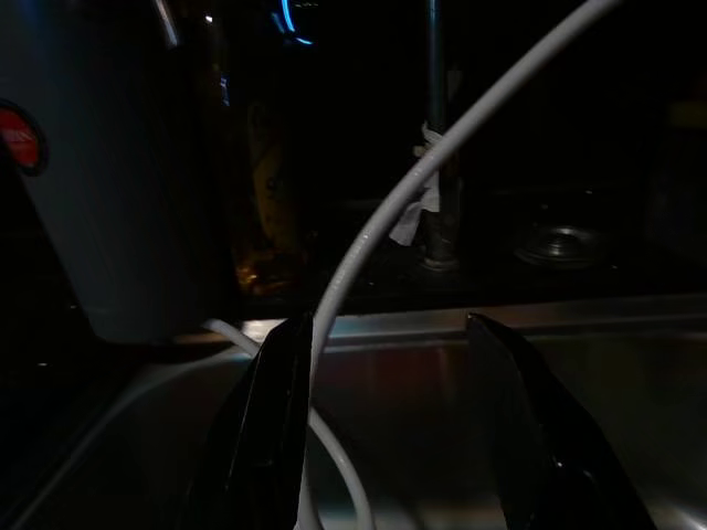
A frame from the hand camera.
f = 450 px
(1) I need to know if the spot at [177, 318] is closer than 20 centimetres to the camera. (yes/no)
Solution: No
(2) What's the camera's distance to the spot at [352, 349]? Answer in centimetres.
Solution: 35.1 centimetres
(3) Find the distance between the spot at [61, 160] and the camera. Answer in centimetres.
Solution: 27.1 centimetres
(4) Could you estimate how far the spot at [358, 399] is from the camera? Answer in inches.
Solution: 14.1 inches
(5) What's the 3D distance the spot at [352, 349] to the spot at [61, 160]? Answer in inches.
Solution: 9.3 inches
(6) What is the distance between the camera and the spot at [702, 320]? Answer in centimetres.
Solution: 32.3 centimetres
